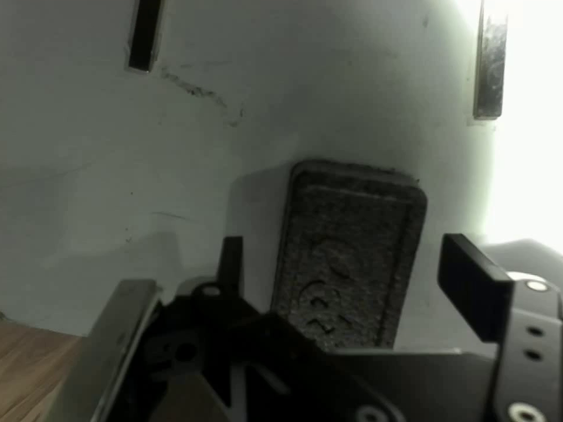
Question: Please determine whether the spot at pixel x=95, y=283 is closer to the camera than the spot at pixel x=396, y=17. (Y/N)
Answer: N

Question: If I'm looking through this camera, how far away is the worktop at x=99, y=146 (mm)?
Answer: 192 mm

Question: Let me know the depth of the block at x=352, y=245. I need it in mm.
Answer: 172 mm

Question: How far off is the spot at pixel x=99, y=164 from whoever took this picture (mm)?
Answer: 194 mm

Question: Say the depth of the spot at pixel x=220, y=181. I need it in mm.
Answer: 190 mm

